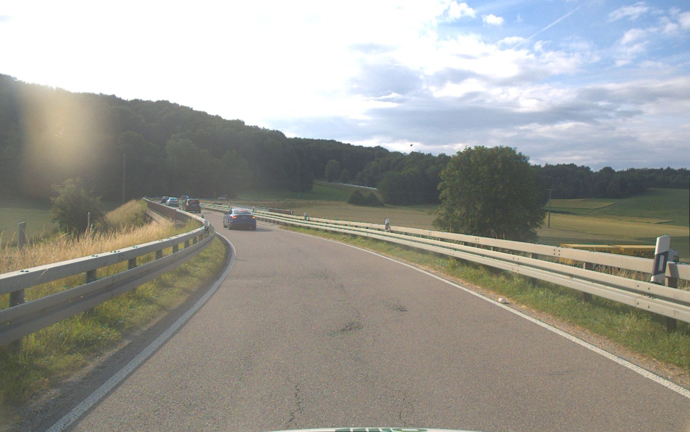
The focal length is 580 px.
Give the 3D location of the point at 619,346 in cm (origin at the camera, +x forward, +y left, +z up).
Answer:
(658, -305, -144)

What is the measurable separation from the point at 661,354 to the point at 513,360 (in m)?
1.53

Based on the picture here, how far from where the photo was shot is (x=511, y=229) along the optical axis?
53336 mm

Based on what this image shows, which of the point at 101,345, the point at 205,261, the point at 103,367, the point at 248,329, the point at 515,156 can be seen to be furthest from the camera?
the point at 515,156

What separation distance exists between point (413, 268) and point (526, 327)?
7920 mm

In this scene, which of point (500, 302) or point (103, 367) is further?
point (500, 302)

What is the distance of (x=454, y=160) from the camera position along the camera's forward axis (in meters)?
54.6

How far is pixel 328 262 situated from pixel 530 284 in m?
8.03

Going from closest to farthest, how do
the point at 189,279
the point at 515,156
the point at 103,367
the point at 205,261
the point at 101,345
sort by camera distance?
the point at 103,367
the point at 101,345
the point at 189,279
the point at 205,261
the point at 515,156

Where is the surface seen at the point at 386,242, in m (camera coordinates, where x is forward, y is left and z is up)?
(22.22, -1.38, -1.09)

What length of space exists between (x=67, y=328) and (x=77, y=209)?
3029 inches

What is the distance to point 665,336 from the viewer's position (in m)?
6.28

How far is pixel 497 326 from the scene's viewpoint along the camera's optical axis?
7721 mm

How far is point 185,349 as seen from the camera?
6.76 m

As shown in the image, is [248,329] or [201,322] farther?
[201,322]

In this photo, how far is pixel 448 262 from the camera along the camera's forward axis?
49.3 feet

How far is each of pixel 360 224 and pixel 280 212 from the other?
2238 cm

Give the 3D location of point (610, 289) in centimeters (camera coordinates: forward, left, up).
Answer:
(762, -341, -96)

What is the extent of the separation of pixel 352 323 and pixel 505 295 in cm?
365

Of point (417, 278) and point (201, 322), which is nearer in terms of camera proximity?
point (201, 322)

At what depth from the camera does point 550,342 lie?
6695mm

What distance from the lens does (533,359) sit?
19.8ft

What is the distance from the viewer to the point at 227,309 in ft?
31.2
